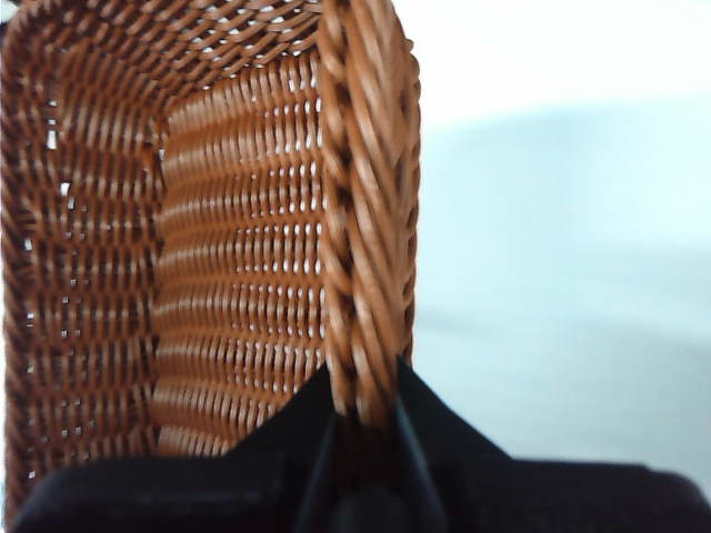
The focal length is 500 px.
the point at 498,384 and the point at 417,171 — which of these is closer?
the point at 417,171

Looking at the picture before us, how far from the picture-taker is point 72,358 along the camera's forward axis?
22.8cm

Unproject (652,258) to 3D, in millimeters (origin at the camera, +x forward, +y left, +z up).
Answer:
(276, -158, 4)

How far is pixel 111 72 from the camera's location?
229mm

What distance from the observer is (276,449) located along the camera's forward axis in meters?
0.081

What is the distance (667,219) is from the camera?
11.03 inches

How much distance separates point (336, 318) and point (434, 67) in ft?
1.169

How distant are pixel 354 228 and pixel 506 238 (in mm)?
239

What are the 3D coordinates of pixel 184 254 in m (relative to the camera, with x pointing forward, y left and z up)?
(0.241, 0.086, 0.005)

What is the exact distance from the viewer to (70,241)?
9.11 inches

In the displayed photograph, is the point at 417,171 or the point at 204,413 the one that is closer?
the point at 417,171

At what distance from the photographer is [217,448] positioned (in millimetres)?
210

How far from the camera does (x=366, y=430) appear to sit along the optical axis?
9.9 centimetres

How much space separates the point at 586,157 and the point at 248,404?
0.821 ft

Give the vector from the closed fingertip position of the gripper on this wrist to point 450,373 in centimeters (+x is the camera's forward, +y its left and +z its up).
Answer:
(17.6, -5.3, -4.1)

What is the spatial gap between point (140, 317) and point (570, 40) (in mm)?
331

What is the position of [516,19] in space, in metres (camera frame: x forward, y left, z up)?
(0.384, -0.115, 0.187)

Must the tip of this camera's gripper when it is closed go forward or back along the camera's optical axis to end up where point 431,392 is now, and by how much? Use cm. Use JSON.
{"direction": "back", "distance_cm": 2.9}

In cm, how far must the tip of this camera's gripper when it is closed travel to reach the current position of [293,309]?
6.7

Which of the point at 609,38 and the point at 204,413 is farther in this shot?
the point at 609,38

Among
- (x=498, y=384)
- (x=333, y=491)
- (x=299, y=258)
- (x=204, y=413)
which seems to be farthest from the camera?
(x=498, y=384)

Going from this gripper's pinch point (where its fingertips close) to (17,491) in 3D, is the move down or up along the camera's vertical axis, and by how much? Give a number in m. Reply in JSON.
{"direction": "down", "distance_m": 0.068}

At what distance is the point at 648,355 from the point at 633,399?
0.94 inches

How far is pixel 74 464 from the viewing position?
222 millimetres

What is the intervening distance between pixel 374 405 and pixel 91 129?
0.690ft

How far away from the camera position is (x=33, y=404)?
21.4 cm

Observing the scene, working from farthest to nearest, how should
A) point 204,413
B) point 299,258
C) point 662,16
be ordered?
1. point 662,16
2. point 204,413
3. point 299,258
